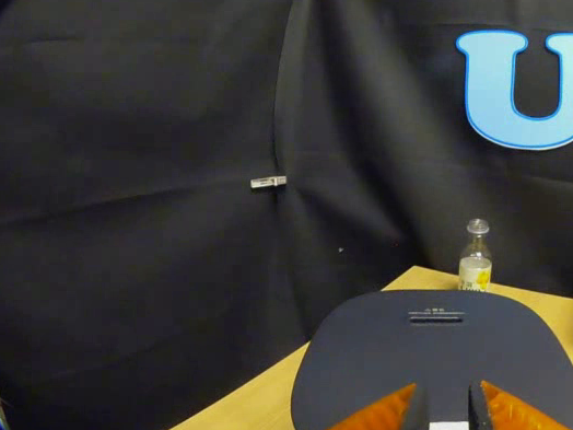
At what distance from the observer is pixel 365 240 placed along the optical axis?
37.43 inches

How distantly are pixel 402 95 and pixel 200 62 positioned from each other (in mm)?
530

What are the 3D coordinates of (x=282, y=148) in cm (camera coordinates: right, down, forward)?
(-2.0, -21.4, 100.9)

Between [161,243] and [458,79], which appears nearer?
[458,79]

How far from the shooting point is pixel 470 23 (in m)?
0.619

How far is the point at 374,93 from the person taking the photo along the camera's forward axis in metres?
0.826

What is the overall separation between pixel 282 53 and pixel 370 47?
0.928 ft

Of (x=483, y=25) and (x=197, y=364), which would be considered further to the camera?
(x=197, y=364)

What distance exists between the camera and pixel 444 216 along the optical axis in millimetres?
763

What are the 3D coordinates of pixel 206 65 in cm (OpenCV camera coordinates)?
(-24.9, -41.3, 81.7)

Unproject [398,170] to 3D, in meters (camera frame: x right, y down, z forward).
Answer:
(0.270, -0.126, 0.820)

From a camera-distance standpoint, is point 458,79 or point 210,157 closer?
point 458,79

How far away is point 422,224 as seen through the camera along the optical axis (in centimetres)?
80.7

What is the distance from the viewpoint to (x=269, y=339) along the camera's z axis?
1.037m

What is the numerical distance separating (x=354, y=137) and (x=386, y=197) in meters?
0.203

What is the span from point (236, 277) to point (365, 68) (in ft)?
2.316

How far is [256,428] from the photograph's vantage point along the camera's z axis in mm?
392

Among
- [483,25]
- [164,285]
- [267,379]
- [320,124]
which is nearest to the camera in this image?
[267,379]

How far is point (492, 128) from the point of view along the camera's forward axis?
64.2 cm

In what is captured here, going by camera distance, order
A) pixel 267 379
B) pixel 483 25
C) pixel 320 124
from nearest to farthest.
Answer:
pixel 267 379
pixel 483 25
pixel 320 124

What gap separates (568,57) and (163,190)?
3.120ft

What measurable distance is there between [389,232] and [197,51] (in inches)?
29.46

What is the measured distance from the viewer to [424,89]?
2.434 feet
